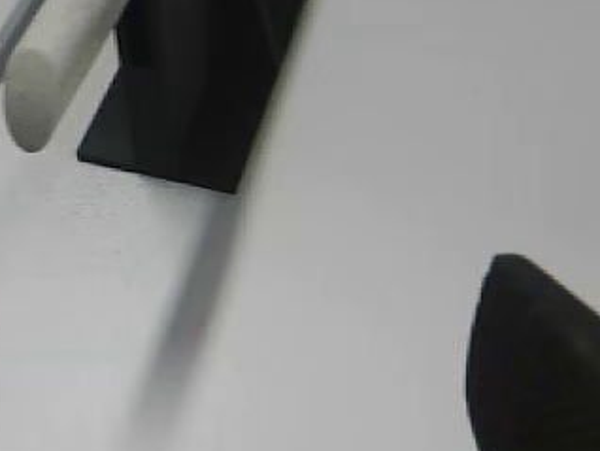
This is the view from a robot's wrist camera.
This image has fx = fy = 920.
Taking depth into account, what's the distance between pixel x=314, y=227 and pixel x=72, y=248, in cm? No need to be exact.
11 cm.
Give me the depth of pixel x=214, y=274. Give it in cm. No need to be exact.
39 cm.
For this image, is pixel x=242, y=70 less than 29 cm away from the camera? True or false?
False.
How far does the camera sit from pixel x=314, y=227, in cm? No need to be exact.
41 cm.
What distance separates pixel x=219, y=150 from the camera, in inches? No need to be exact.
17 in.
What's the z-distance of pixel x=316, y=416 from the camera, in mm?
362 mm.
